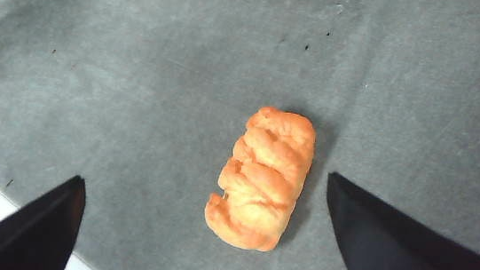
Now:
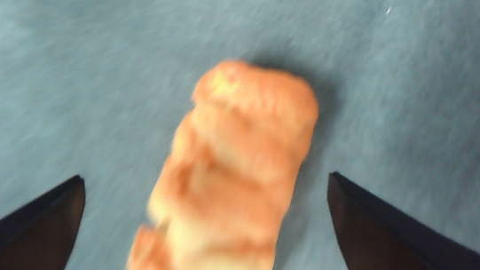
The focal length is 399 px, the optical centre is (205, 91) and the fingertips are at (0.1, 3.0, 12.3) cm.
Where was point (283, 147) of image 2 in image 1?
[293, 151]
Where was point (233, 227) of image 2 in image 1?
[264, 192]
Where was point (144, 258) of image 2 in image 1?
[213, 207]
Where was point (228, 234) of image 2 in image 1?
[260, 196]
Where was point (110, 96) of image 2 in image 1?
[198, 129]
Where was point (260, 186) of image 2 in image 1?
[279, 171]
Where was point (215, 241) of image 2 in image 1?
[253, 198]
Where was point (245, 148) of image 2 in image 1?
[272, 150]
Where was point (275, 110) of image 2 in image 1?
[290, 132]
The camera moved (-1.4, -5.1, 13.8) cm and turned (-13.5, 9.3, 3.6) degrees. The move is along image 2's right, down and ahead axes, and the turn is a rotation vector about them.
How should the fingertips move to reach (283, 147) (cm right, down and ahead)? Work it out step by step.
Same point in image 1: (293, 151)
Lens distortion: small
Without the rotation = (293, 151) rotated by (13.5, -9.3, -3.6) degrees = (227, 53)
Disparity in y = 53 − 147 = -94 px
Pixels from centre = 53 − 91 = -38 px
Depth = (focal length × move down − pixels from centre × move ahead) ÷ disparity = (399 × (-5.1) − (-38) × 13.8) ÷ (-94) = (-2034.9 − (-524.4)) ÷ (-94) = -1510.5 ÷ (-94) = 16.1 cm
Right of the camera = (x − centre x) × depth ÷ focal length = (283 − 205) × 16.1 ÷ 399 = 3.1 cm
Down from the camera = (y − centre y) × depth ÷ focal length = (147 − 91) × 16.1 ÷ 399 = 2.3 cm
Offset = (right, down, depth) − fingertips = (3.1, 2.3, 16.1) − (0.1, 3.0, 12.3) = (3.0, -0.7, 3.8) cm
Between the fingers? no
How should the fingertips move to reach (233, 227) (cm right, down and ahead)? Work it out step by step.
Same point in image 1: (264, 192)
Lens distortion: small
Without the rotation = (264, 192) rotated by (13.5, -9.3, -3.6) degrees = (201, 93)
Disparity in y = 93 − 227 = -134 px
Pixels from centre = 93 − 91 = 2 px
Depth = (focal length × move down − pixels from centre × move ahead) ÷ disparity = (399 × (-5.1) − 2 × 13.8) ÷ (-134) = (-2034.9 − 27.6) ÷ (-134) = -2062.5 ÷ (-134) = 15.4 cm
Right of the camera = (x − centre x) × depth ÷ focal length = (233 − 205) × 15.4 ÷ 399 = 1.1 cm
Down from the camera = (y − centre y) × depth ÷ focal length = (227 − 91) × 15.4 ÷ 399 = 5.2 cm
Offset = (right, down, depth) − fingertips = (1.1, 5.2, 15.4) − (0.1, 3.0, 12.3) = (1.0, 2.2, 3.1) cm
Between the fingers? no
